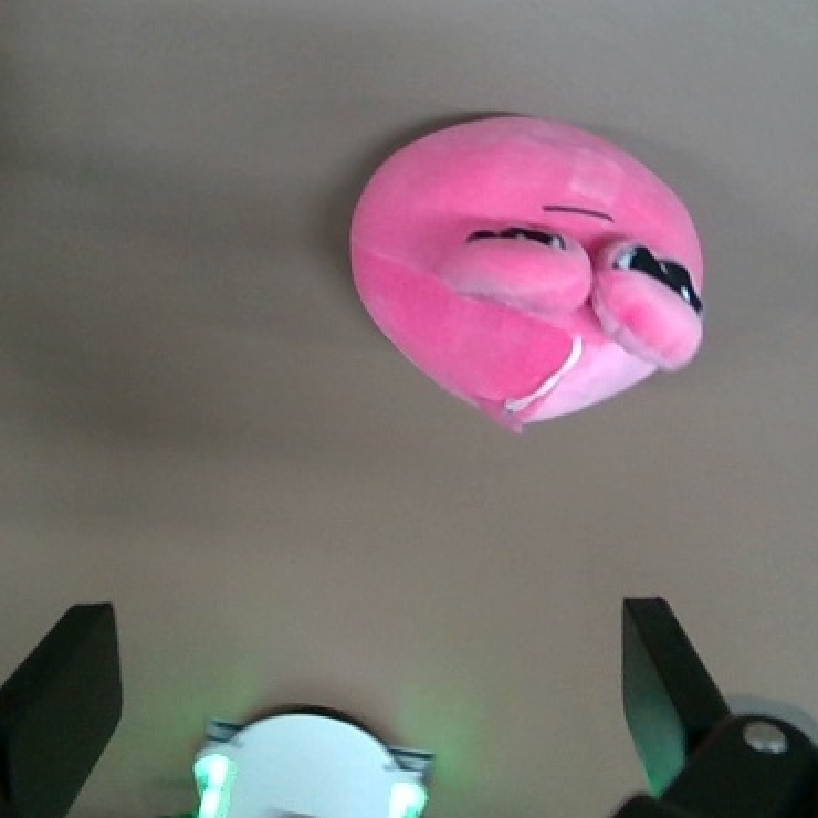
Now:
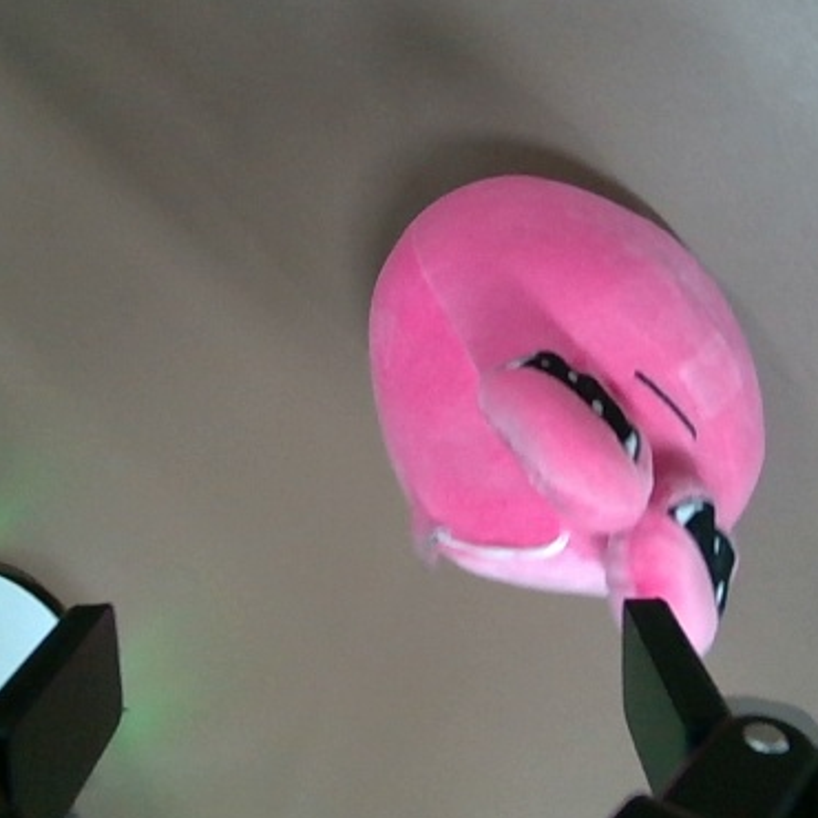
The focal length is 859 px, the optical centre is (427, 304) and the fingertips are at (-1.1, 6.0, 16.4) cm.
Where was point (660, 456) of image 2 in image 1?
[591, 243]
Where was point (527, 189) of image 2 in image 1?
[402, 156]
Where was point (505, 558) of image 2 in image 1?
[555, 383]
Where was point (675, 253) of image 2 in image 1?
[523, 123]
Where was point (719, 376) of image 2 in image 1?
[601, 173]
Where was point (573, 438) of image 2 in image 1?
[509, 259]
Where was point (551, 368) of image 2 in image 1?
[479, 236]
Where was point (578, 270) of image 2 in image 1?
[462, 176]
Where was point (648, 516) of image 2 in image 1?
[599, 275]
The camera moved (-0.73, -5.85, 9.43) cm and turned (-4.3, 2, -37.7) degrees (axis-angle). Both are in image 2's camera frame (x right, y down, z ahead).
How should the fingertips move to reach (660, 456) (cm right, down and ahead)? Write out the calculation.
Same point in image 1: (591, 243)
Lens distortion: small
Without the rotation = (591, 243) rotated by (4.3, -2, 37.7) degrees = (586, 287)
Parallax in y = 287 - 456 = -169 px
Pixels from centre = 287 - 304 = -17 px
Depth = (focal length * move down - pixels from centre * move ahead) / parallax = (859 * (-5.85) - (-17) * 9.43) / (-169) = (-5025.15 - (-160.31)) / (-169) = -4864.84 / (-169) = 28.8 cm
Right of the camera = (x - centre x) * depth / focal length = (660 - 427) * 28.8 / 859 = 7.8 cm
Down from the camera = (y - centre y) * depth / focal length = (456 - 304) * 28.8 / 859 = 5.1 cm
Offset = (right, down, depth) - fingertips = (7.8, 5.1, 28.8) - (-1.1, 6.0, 16.4) = (8.9, -0.9, 12.4) cm
Would closing now pinch that exact spot? no
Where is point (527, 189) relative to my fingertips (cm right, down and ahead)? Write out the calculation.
Same point in image 1: (402, 156)
Lens distortion: small
Without the rotation = (402, 156) rotated by (4.3, -2, 37.7) degrees = (491, 100)
Parallax in y = 100 - 189 = -89 px
Pixels from centre = 100 - 304 = -204 px
Depth = (focal length * move down - pixels from centre * move ahead) / parallax = (859 * (-5.85) - (-204) * 9.43) / (-89) = (-5025.15 - (-1923.72)) / (-89) = -3101.43 / (-89) = 34.8 cm
Right of the camera = (x - centre x) * depth / focal length = (527 - 427) * 34.8 / 859 = 4.1 cm
Down from the camera = (y - centre y) * depth / focal length = (189 - 304) * 34.8 / 859 = -4.7 cm
Offset = (right, down, depth) - fingertips = (4.1, -4.7, 34.8) - (-1.1, 6.0, 16.4) = (5.2, -10.7, 18.4) cm
Would closing now pinch that exact spot? no
